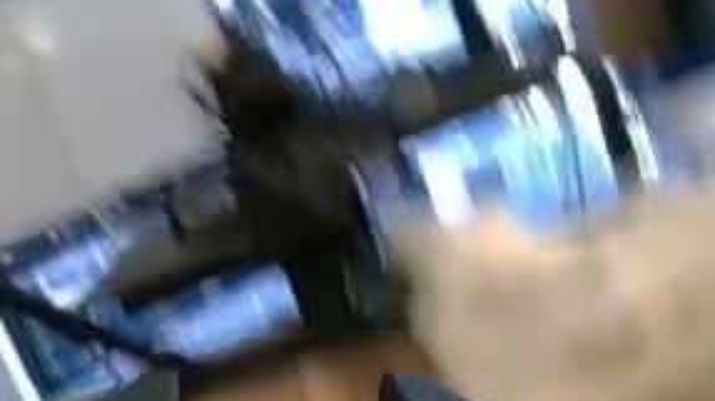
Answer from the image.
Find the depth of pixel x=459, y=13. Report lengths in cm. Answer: 159.4
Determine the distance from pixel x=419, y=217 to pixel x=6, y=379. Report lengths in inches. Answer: 17.3
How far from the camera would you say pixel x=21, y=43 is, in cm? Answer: 302.8
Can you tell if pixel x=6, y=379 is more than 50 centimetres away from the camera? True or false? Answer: true
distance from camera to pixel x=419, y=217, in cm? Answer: 81.1
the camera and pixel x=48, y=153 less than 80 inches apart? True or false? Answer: false
